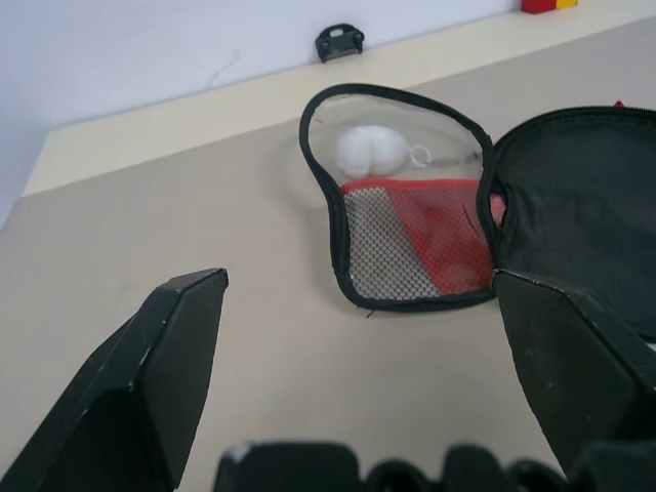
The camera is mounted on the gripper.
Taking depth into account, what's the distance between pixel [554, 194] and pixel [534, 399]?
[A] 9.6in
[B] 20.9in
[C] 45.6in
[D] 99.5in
A

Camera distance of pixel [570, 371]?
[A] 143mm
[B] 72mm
B

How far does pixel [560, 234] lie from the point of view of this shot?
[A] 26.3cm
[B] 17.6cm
A

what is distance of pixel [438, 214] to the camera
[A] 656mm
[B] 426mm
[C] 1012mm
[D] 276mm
D

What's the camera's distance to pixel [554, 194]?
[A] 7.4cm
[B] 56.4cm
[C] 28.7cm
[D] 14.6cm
C

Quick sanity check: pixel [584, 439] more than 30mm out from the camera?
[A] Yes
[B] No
A

